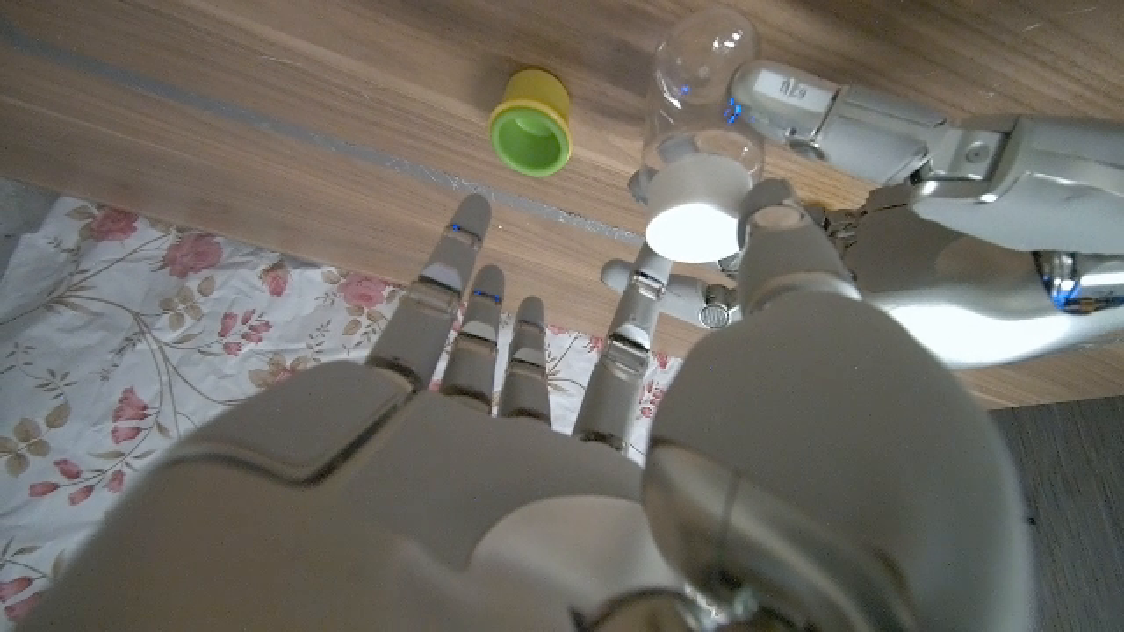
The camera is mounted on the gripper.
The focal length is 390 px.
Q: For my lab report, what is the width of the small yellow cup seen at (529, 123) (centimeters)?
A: About 4.6 cm
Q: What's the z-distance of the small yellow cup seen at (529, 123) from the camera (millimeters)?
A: About 250 mm
